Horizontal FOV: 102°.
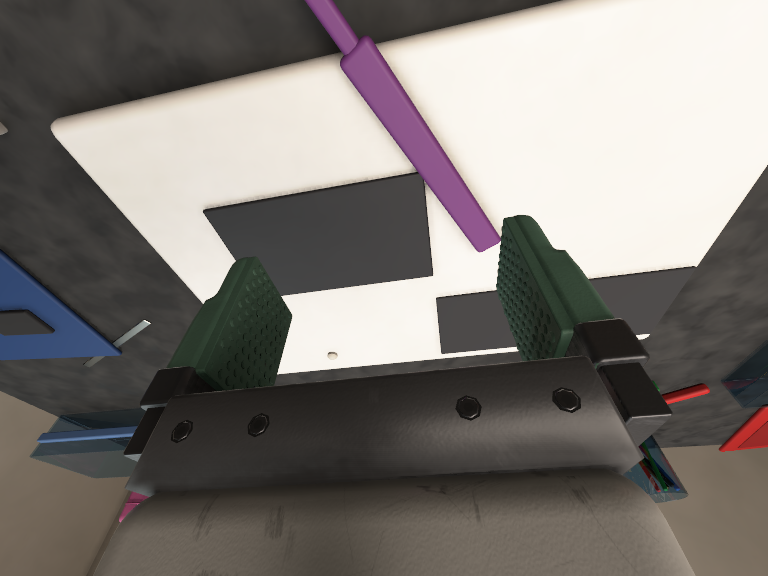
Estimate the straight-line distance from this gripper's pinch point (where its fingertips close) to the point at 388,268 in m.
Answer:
0.228

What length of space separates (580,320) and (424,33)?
240 millimetres

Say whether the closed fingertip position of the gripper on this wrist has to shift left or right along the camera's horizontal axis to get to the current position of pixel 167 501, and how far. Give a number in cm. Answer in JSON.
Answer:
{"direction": "left", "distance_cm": 4.0}

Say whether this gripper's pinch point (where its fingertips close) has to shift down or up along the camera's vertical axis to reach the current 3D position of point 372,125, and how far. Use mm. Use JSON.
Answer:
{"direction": "up", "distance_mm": 127}

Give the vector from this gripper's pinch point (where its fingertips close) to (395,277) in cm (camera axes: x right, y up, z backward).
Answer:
(1.4, 0.6, -23.8)

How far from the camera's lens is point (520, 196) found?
300 millimetres

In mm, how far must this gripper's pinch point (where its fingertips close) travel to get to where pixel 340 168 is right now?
185

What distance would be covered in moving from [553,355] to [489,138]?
9.23 inches

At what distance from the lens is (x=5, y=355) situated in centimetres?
52.1

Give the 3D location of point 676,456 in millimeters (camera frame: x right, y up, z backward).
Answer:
(1585, -913, -1683)

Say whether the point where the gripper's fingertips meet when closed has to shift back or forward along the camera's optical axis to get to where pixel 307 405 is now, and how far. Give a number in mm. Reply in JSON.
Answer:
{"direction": "back", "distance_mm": 65}

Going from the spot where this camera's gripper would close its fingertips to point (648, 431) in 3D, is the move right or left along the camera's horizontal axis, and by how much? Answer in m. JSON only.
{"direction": "right", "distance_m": 0.055}

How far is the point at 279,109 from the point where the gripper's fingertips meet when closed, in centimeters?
19.7

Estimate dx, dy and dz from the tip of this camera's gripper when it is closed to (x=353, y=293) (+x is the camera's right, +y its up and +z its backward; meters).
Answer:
(-0.038, -0.013, -0.264)

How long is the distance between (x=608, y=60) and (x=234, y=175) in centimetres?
31.2

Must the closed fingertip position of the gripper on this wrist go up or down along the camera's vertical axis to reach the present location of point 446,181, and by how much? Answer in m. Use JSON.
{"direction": "up", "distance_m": 0.089}

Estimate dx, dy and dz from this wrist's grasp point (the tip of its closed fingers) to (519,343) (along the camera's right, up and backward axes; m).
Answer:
(0.049, -0.026, 0.021)

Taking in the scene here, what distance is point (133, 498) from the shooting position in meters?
0.777

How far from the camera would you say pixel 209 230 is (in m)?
0.329

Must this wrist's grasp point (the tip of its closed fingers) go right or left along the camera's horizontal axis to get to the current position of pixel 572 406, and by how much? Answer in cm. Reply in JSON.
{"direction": "right", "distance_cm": 3.5}
